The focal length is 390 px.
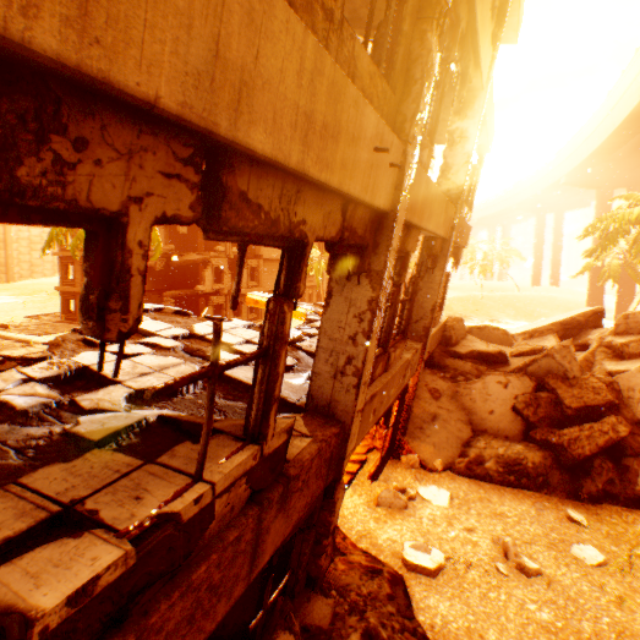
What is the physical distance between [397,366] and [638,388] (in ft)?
21.5

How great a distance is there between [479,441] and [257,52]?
962 cm

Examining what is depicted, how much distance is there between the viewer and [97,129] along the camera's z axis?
1.16m

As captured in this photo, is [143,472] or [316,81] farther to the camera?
[143,472]

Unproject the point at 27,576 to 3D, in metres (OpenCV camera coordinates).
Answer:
(-1.25, 1.09, 1.64)

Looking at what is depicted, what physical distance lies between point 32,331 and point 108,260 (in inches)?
1412

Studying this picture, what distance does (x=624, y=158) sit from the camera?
130 feet

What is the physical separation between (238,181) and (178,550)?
6.53 feet

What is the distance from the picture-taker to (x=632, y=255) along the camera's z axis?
986 inches

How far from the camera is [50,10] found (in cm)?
88

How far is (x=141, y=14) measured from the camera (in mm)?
1091

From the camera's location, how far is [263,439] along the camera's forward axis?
9.65 ft

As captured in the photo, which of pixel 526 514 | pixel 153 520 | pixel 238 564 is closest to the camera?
pixel 153 520

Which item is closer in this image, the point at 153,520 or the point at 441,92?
the point at 153,520

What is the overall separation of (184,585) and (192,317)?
239 inches

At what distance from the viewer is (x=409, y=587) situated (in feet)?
18.7

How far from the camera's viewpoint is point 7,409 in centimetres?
348

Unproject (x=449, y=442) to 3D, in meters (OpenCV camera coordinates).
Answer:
(2.99, 2.83, 9.56)

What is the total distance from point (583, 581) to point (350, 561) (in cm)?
346

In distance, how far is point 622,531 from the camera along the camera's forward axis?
7610mm

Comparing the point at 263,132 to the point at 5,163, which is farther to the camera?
the point at 263,132

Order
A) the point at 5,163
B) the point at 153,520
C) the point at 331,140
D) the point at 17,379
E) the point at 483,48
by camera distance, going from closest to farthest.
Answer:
the point at 5,163 < the point at 153,520 < the point at 331,140 < the point at 17,379 < the point at 483,48

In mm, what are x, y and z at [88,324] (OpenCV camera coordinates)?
(-868, 16, 1410)
